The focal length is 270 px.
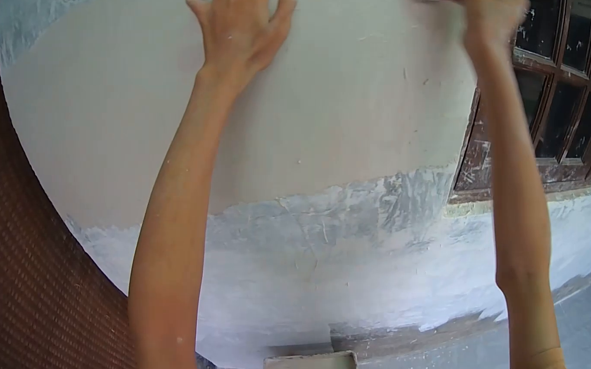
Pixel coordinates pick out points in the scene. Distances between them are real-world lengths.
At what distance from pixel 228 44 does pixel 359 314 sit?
77.5 cm

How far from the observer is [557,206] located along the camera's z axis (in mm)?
420

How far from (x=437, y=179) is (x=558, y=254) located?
794 mm

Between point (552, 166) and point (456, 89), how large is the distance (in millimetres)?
386

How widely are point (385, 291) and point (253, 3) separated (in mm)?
681

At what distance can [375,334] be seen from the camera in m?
0.87

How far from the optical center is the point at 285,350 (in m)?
0.98

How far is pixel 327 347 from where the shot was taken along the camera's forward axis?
934mm

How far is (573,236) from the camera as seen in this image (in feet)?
1.68

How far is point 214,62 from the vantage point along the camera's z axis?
22.5cm

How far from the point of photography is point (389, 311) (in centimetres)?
72.0

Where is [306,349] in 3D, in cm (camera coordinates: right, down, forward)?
(1.8, 70.0, 97.3)

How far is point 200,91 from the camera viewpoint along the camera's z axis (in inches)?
8.72

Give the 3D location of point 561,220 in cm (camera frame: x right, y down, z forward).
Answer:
(75.5, 10.9, 46.9)

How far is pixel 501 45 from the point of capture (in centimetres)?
16.2

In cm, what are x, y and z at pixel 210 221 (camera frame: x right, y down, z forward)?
(-15.5, 6.7, 46.3)
